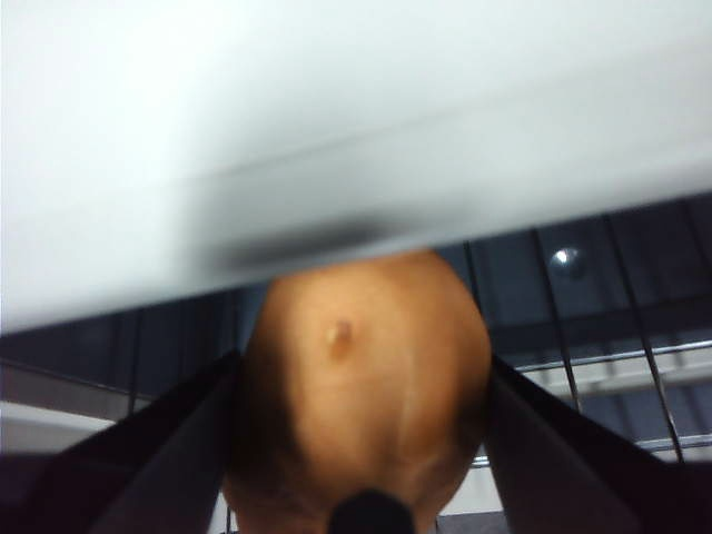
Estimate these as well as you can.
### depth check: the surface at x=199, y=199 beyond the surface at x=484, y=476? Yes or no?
no

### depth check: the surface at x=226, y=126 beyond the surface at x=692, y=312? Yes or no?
no

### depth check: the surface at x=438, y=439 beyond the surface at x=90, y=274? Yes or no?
yes

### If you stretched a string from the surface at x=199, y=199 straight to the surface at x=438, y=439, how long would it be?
0.066 m

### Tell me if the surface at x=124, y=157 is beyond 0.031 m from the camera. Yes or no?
yes

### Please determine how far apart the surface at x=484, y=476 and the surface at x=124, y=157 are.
0.199 m

